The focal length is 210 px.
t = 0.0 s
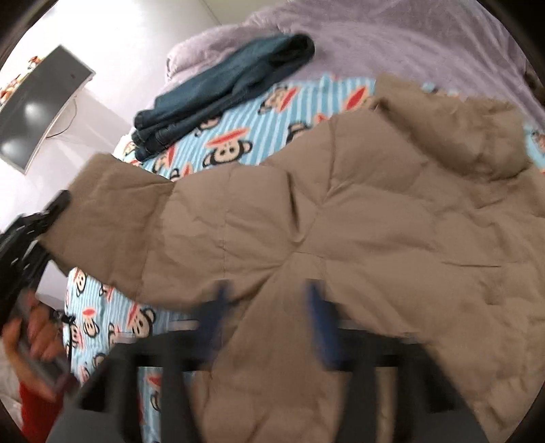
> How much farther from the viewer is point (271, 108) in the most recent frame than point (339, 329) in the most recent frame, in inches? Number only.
8.6
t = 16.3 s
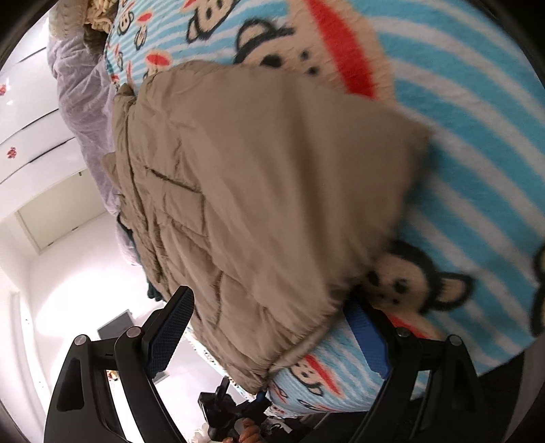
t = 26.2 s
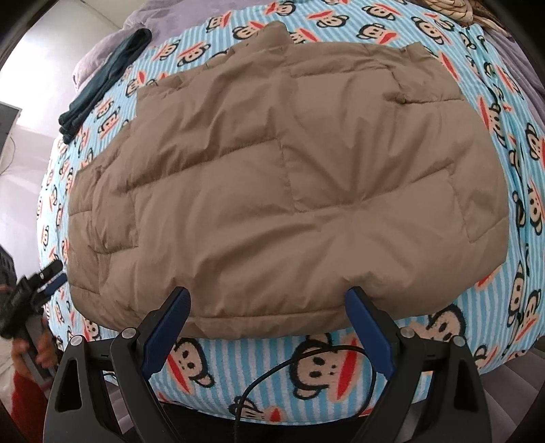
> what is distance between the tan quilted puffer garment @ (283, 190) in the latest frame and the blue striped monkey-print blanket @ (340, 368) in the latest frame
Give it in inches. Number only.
6.0
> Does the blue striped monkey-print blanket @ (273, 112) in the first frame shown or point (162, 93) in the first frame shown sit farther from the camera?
point (162, 93) in the first frame shown
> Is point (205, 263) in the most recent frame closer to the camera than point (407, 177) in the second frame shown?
no
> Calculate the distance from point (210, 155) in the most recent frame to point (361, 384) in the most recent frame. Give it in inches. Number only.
8.8
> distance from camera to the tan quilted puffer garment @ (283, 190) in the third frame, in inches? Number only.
4.9
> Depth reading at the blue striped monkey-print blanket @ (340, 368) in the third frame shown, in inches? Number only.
5.7
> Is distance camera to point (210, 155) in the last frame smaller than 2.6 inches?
no
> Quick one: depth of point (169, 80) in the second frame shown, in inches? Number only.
3.5
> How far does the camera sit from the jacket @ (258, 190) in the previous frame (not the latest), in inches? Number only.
2.7
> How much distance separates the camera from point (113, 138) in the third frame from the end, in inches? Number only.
36.7
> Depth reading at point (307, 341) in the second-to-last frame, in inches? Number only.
4.3
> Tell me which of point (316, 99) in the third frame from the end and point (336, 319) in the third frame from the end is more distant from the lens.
point (316, 99) in the third frame from the end
